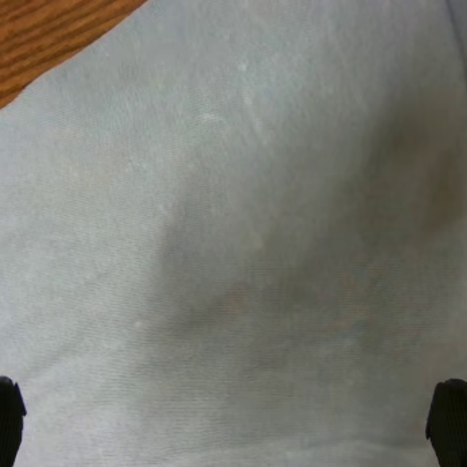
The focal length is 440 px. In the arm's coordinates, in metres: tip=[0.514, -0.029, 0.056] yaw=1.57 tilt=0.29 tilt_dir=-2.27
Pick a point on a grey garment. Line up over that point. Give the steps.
Grey garment: at (254, 231)
Going straight down, the gripper lands at: (264, 302)
Error right in the picture ≈ -0.004 m
Error up in the picture ≈ 0.025 m
Picture right, in the arm's axes = (cos(yaw), sin(yaw)) = (cos(1.57), sin(1.57)) = (0.001, 1.000)
Picture up, in the arm's axes = (-sin(yaw), cos(yaw)) = (-1.000, 0.001)
Move = error right × picture right + error up × picture up = -0.004 × (0.001, 1.000) + 0.025 × (-1.000, 0.001) = (-0.025, -0.004) m
New position = tip + move = (0.514, -0.029) + (-0.025, -0.004) = (0.489, -0.033) m
Length of the move = √((-0.025)² + (-0.004)²) = 0.025 m
Lined up before the move (within 0.02 m)? 0.025 ≥ 0.02, so no
